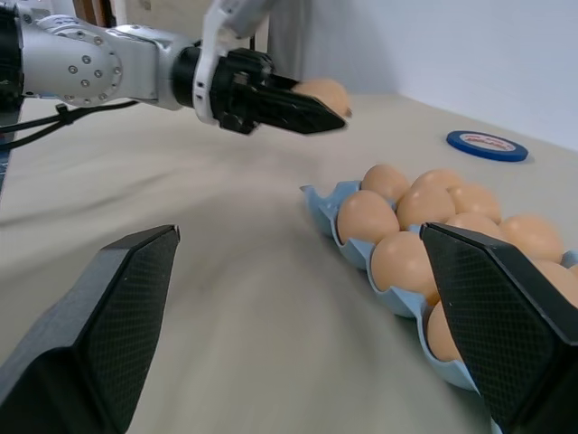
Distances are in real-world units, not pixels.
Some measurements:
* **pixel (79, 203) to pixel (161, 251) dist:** 25 cm
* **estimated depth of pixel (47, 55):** 23 cm
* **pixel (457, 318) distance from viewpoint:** 9 cm
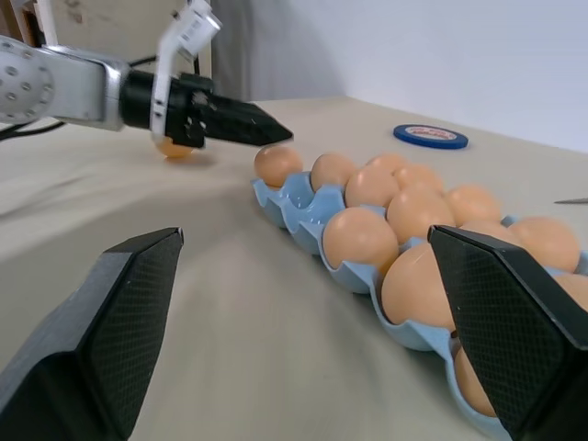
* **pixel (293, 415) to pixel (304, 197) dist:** 18 cm
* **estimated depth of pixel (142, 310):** 7 cm
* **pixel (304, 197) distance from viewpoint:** 29 cm
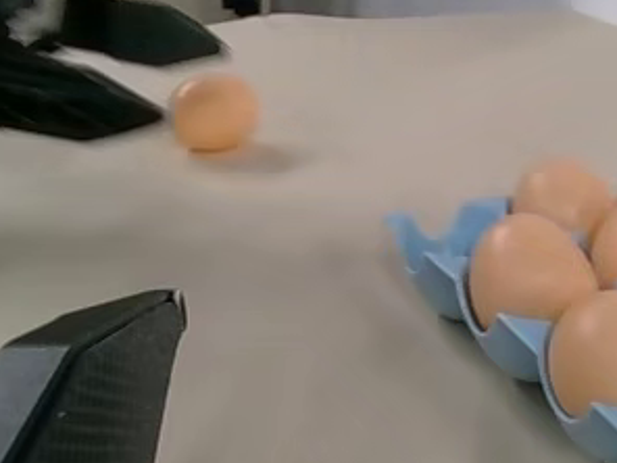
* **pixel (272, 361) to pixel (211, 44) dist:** 18 cm
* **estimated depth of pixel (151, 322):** 10 cm
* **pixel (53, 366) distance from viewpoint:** 8 cm
